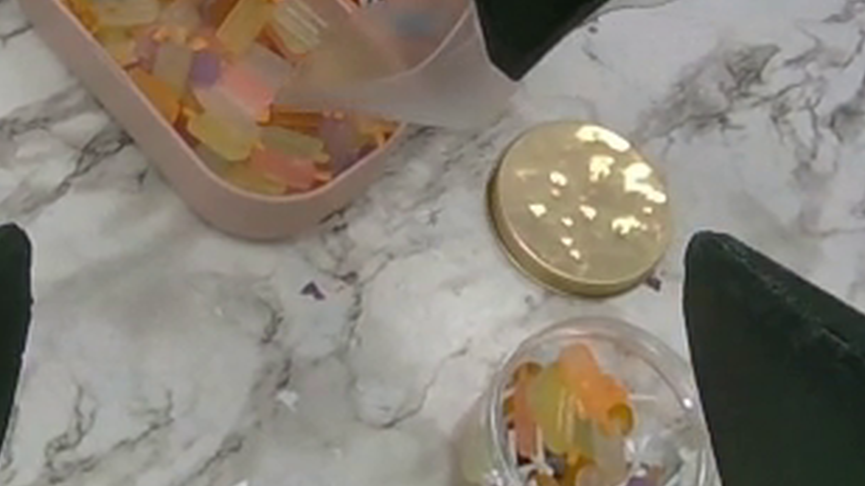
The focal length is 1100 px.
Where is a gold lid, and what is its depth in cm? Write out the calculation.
Location: (579, 203)
Edge pixels: (492, 210), (667, 210)
Span in pixels = 667 - 492 = 175 px
Real span ≈ 8.2 cm
Distance = focal length × real span / span in pixels = 1100 × 8.2 / 175 = 51.5 cm
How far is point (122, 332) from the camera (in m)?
0.42
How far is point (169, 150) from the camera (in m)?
0.43
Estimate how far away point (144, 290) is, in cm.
43.2
